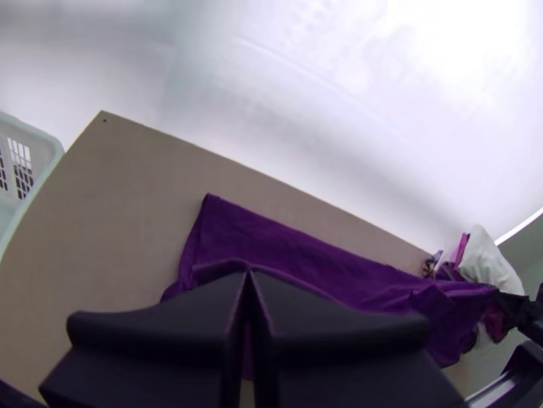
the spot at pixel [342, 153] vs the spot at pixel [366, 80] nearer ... The spot at pixel [366, 80].
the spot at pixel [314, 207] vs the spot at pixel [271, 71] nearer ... The spot at pixel [271, 71].
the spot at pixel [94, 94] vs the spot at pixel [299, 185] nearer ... The spot at pixel [94, 94].
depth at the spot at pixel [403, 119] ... 48.2 cm.
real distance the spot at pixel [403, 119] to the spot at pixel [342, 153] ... 16.0 cm.
